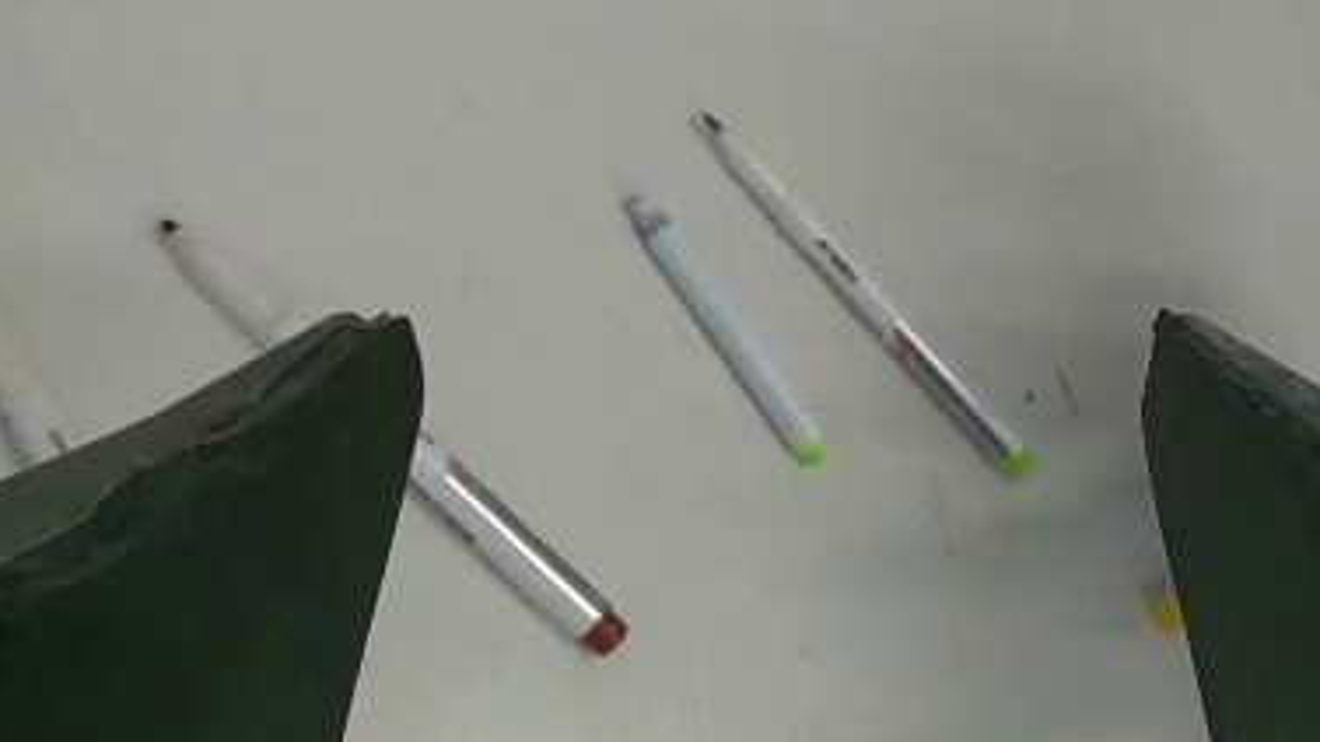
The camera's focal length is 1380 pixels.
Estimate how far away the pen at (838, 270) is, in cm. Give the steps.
Real span ≈ 13.4 cm
Endpoints: (701, 123), (1028, 474)
Span in the image = sqrt((1028 - 701)^2 + (474 - 123)^2) = 480 px
Distance from the camera = focal length * real span / span in the image = 1380 * 13.4 / 480 = 38.5 cm
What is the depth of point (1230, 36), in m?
0.56
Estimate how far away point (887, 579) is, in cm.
35.1
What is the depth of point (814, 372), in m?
0.37
